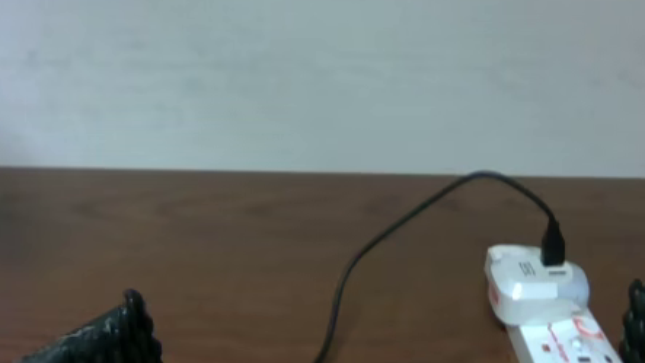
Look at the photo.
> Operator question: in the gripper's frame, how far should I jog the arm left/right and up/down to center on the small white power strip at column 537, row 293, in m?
right: 0.11 and down: 0.15
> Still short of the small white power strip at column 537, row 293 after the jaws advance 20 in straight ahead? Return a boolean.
false
